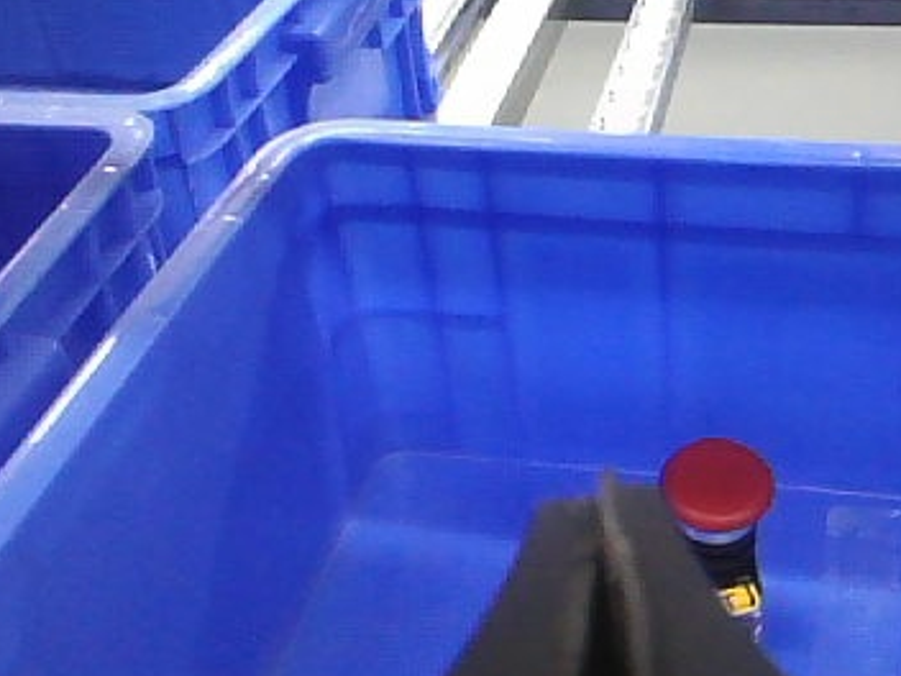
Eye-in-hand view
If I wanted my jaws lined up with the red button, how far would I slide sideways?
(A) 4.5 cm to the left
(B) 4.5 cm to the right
(B) 4.5 cm to the right
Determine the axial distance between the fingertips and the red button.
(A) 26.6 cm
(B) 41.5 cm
(A) 26.6 cm
